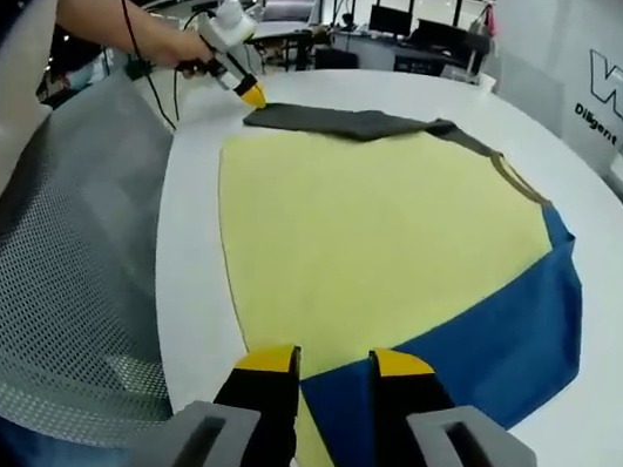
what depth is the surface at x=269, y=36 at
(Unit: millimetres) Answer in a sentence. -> The surface at x=269, y=36 has a depth from the camera of 536 mm.
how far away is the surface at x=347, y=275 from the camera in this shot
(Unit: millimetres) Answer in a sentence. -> The distance between the lens and the surface at x=347, y=275 is 185 mm.
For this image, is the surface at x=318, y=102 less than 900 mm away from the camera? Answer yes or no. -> Yes
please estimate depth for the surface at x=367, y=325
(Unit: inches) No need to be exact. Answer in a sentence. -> From the lens, the surface at x=367, y=325 is about 6 in away.
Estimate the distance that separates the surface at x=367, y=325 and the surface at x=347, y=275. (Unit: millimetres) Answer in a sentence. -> In the real scene, the surface at x=367, y=325 and the surface at x=347, y=275 are separated by 42 mm, point to point.
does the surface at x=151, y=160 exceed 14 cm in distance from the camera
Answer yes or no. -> Yes
